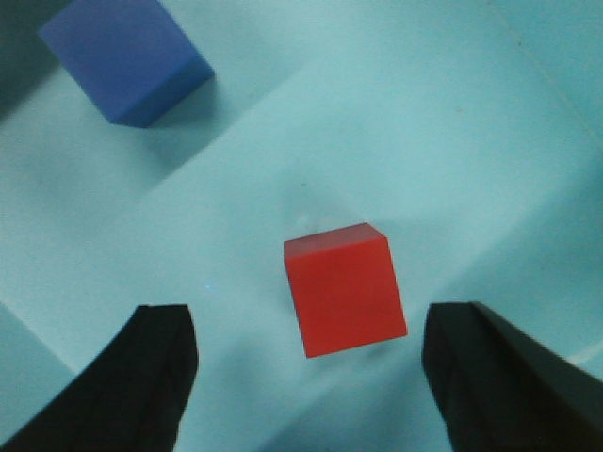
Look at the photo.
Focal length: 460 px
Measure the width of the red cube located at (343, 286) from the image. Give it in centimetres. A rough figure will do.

4

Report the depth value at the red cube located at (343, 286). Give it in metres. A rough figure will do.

0.16

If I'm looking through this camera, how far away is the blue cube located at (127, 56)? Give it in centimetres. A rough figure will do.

15

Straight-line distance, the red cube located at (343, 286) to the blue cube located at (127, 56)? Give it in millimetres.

102

